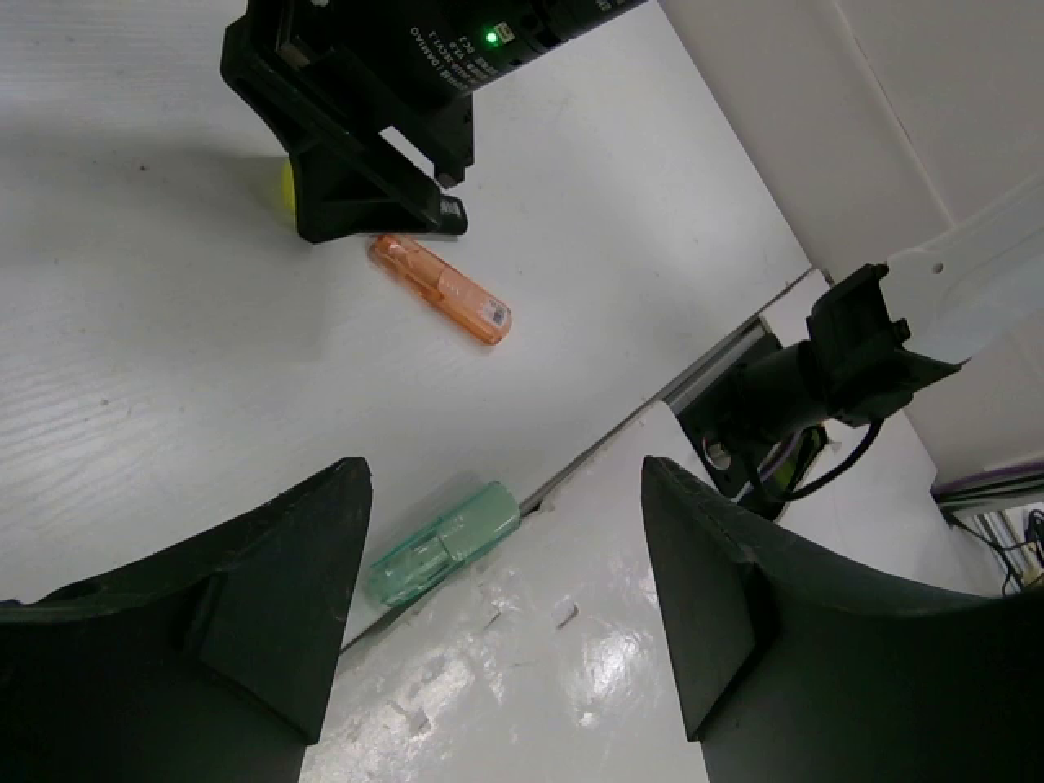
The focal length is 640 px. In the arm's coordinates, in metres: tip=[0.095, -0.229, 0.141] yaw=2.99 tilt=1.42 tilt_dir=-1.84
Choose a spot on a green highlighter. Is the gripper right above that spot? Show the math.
Green highlighter: at (473, 529)
Where the gripper would land: (293, 577)
Offset right in the picture ≈ 0.076 m
Offset up in the picture ≈ 0.030 m
Picture right, in the arm's axes = (cos(yaw), sin(yaw)) = (cos(2.99), sin(2.99)) = (-0.989, 0.151)
Picture up, in the arm's axes = (-sin(yaw), cos(yaw)) = (-0.151, -0.989)
Move = offset right * picture right + offset up * picture up = 0.076 * (-0.989, 0.151) + 0.030 * (-0.151, -0.989) = (-0.080, -0.018) m
Target = tip + move = (0.095, -0.229) + (-0.080, -0.018) = (0.015, -0.247) m
Distance to move = sqrt((-0.080)^2 + (-0.018)^2) = 0.082 m
Lined up (within 0.02 m)? 0.082 >= 0.02, so no
